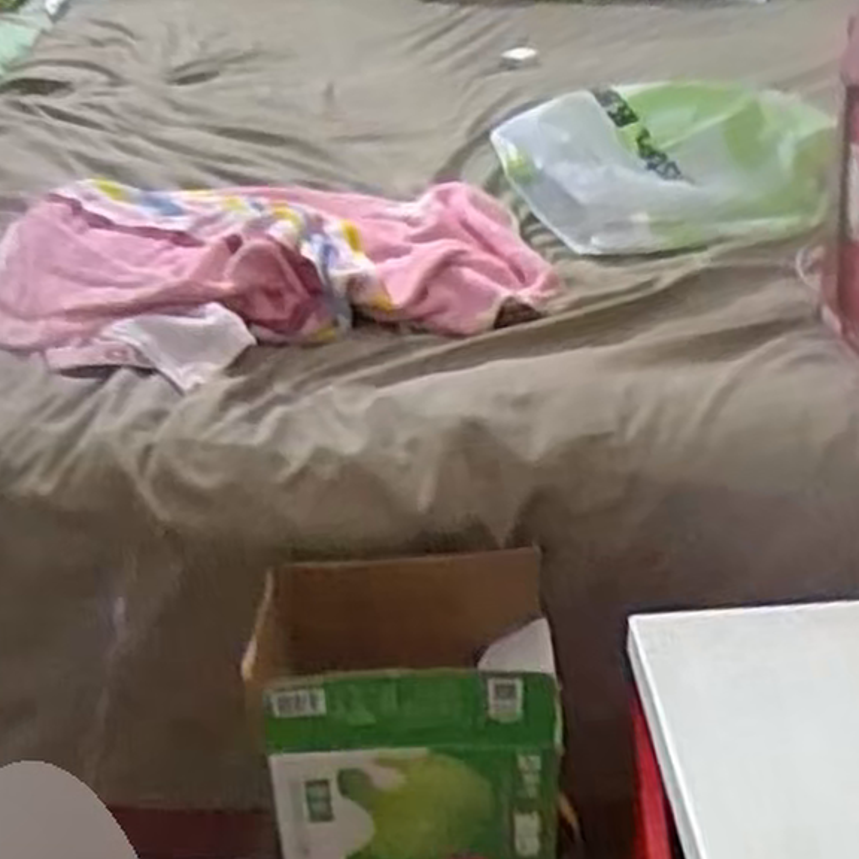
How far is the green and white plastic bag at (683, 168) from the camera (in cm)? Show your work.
Edge pixels: (505, 177), (834, 140)
True size ≈ 32.4 cm
Apparent size = sqrt((834 - 505)^2 + (177 - 140)^2) = 331 px
Focal length ≈ 1160 px
Depth = focal length * true size / apparent size = 1160 * 32.4 / 331 = 113.5 cm
